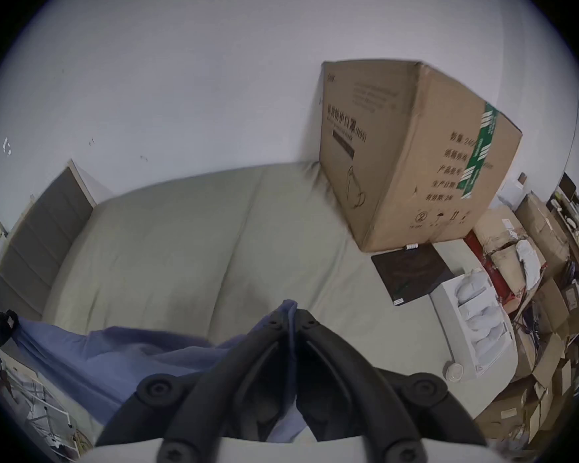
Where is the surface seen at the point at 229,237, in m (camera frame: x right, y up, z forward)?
(-0.188, -0.019, 0.573)

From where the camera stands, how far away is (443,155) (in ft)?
0.971

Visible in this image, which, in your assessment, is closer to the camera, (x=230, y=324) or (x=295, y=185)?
(x=230, y=324)

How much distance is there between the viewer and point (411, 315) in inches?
15.08

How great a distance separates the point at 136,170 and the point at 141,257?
614mm

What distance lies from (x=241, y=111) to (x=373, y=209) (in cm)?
69.4

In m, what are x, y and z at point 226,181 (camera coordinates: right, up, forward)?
(-0.284, 0.229, 0.806)

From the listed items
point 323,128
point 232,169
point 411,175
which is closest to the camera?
point 411,175

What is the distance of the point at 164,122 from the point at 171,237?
0.571 m

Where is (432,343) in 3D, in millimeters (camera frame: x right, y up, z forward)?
(356, -277, 324)

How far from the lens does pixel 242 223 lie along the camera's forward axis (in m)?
0.617

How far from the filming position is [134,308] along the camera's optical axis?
39.5 centimetres

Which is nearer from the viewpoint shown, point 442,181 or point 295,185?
point 442,181

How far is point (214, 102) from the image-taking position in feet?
2.160

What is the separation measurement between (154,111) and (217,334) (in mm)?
952

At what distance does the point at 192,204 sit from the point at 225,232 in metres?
0.251

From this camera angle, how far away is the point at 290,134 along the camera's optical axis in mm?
825

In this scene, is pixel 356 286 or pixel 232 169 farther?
pixel 232 169

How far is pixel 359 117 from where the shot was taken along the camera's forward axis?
43.2cm

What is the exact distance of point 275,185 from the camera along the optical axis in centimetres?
76.5

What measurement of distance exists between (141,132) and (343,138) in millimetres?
940

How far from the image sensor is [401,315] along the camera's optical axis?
0.388 m

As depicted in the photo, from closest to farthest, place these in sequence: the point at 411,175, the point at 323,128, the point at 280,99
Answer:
the point at 411,175
the point at 280,99
the point at 323,128
